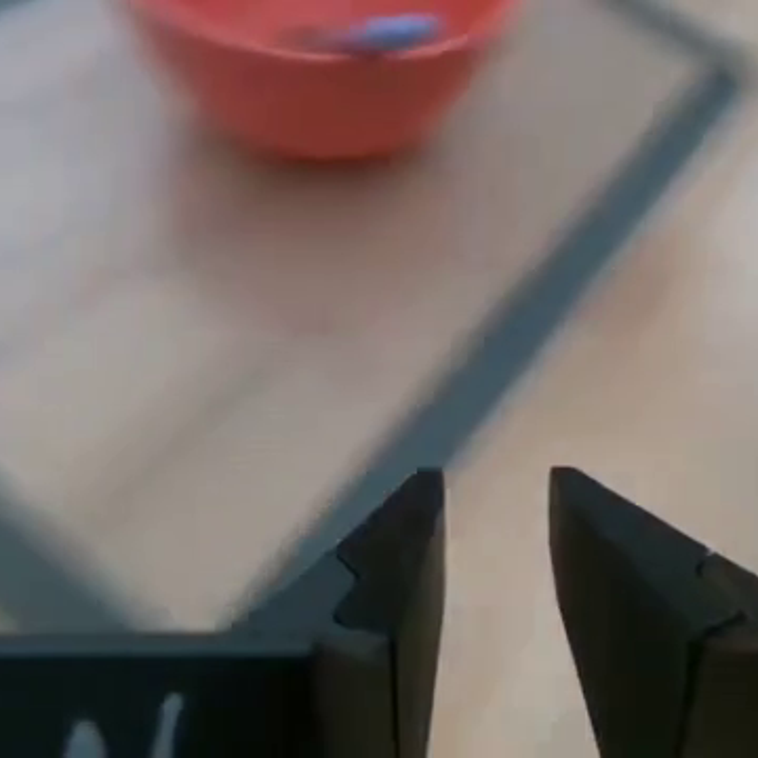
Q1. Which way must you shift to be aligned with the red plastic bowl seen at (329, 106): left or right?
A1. left

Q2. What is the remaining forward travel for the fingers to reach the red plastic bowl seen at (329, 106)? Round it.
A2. 14 centimetres

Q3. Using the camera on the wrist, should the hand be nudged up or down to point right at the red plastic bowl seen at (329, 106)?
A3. up

